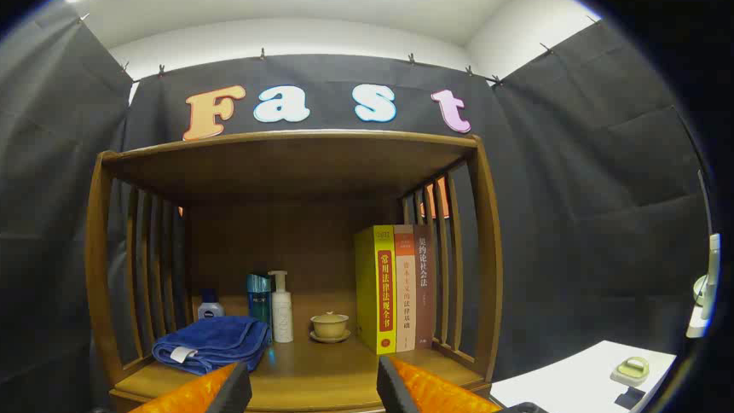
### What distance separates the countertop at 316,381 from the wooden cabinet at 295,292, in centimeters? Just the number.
32

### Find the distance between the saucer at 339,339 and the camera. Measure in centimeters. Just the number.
54

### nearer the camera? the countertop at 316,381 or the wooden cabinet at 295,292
countertop

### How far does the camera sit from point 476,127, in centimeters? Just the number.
134

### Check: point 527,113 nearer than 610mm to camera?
nope

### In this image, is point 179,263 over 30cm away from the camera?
yep

